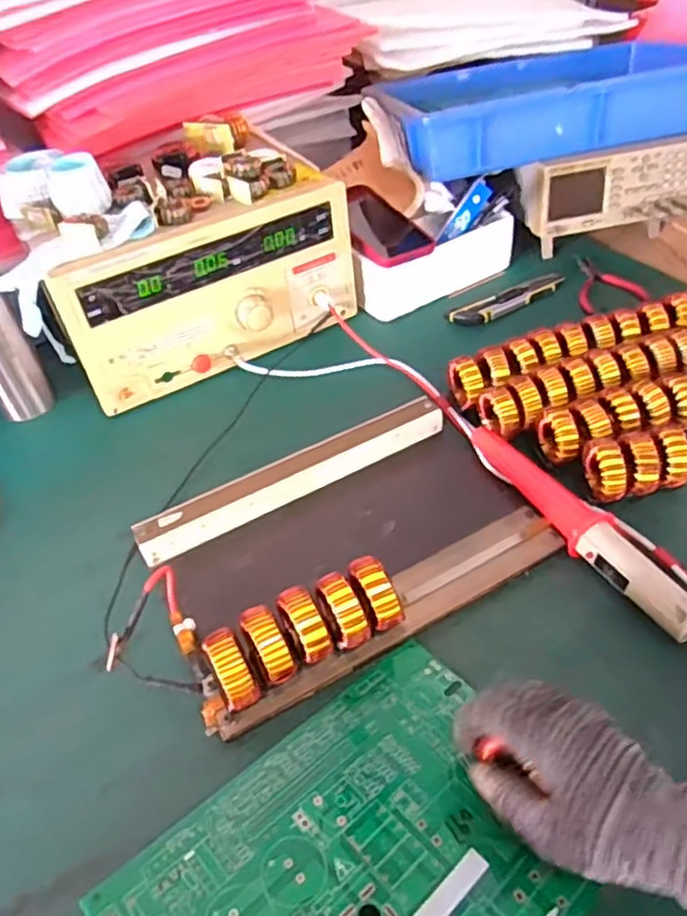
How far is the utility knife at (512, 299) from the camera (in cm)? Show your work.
Edges: (451, 323), (564, 278)
True size parallel to the image plane ≈ 14.8 cm
Size in pixels = √((564 - 451)² + (323 - 278)²) = 122 px
Focal length ≈ 660 px
Depth = focal length × true size / size in pixels = 660 × 14.8 / 122 = 80.1 cm
